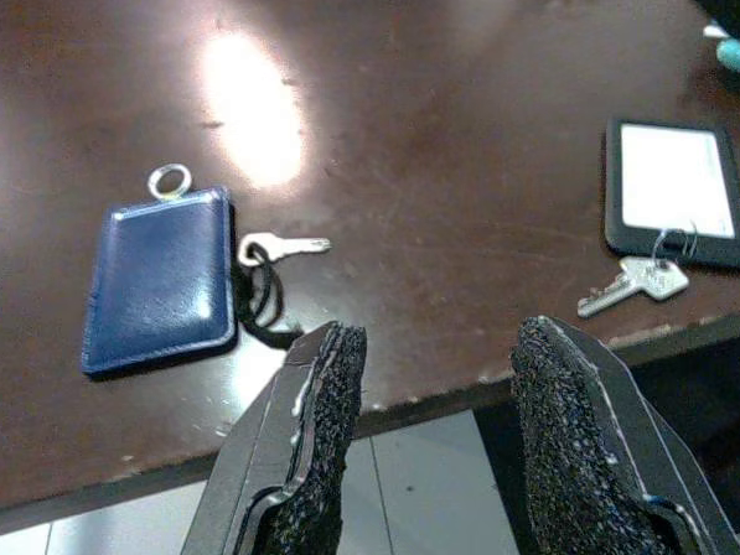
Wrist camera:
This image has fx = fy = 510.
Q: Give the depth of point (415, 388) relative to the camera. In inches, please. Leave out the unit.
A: 8.4
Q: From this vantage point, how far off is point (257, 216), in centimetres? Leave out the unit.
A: 28.4
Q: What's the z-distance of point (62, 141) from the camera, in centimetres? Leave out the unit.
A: 34.4
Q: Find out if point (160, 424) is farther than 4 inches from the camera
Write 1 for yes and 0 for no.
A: 1
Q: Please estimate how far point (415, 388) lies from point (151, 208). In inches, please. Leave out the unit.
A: 7.0
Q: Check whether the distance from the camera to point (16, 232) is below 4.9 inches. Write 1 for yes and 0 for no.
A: 0
